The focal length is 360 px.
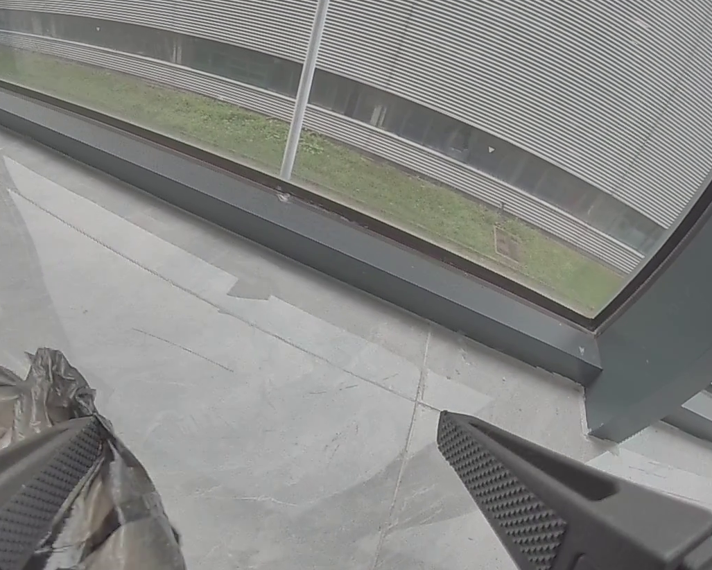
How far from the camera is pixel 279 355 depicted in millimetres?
387

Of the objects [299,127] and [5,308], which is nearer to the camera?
[5,308]

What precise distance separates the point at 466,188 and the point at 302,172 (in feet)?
0.731

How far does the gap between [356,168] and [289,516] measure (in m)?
0.406

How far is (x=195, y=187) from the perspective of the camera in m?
0.449

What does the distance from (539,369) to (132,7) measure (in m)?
0.787

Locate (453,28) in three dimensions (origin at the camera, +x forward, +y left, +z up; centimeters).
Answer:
(33.7, -12.0, 27.0)

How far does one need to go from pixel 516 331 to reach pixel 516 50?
1.107 feet

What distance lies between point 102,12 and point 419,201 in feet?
1.855

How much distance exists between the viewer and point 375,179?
47.7 cm

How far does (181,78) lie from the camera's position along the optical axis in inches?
16.72

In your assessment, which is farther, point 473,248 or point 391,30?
point 473,248

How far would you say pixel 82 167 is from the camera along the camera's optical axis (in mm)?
451

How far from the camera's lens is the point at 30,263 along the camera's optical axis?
1.057 ft

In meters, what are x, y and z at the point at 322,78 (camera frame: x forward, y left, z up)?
(0.400, 0.032, 0.252)

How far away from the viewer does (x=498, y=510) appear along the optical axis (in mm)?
79

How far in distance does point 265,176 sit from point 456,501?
1.551 feet

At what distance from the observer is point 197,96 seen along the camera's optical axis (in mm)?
440

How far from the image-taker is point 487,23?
1.074ft

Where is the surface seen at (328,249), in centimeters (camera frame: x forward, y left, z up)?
(46.2, 3.5, 4.4)
